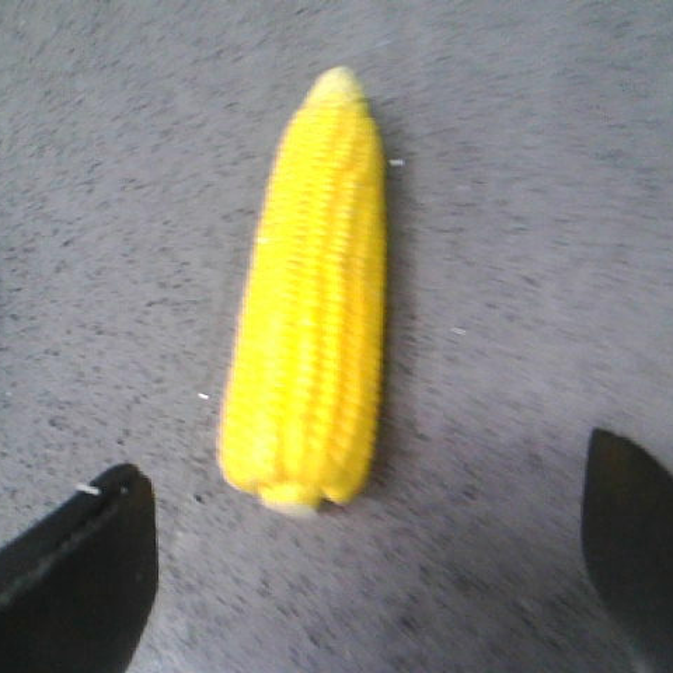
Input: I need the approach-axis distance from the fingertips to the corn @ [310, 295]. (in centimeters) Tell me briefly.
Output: The approach depth from the fingertips to the corn @ [310, 295] is about 12.2 cm.
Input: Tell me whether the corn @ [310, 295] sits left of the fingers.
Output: yes
